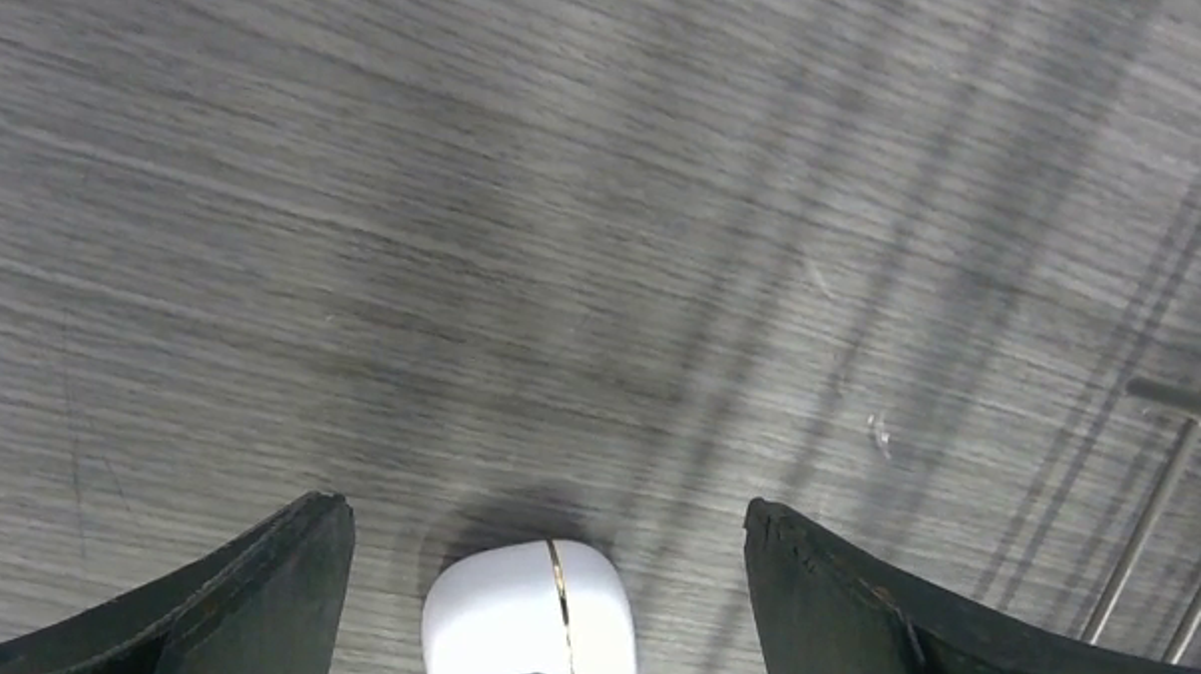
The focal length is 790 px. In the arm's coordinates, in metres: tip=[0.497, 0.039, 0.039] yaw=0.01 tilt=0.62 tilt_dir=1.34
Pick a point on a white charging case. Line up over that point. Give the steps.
White charging case: pixel (525, 623)
Going straight down, the gripper lands at: (527, 462)
Gap right in the picture: about -0.003 m
Gap up in the picture: about -0.027 m
Picture right, in the arm's axes = (cos(yaw), sin(yaw)) = (cos(0.01), sin(0.01)) = (1.000, 0.010)
Picture up, in the arm's axes = (-sin(yaw), cos(yaw)) = (-0.010, 1.000)
Move = gap right * picture right + gap up * picture up = -0.003 * (1.000, 0.010) + (-0.027) * (-0.010, 1.000) = (-0.003, -0.027) m
Target = tip + move = (0.497, 0.039) + (-0.003, -0.027) = (0.494, 0.012) m
Length of the move = sqrt((-0.003)^2 + (-0.027)^2) = 0.027 m
Lined up to begin with (within 0.02 m)? 0.027 >= 0.02, so no
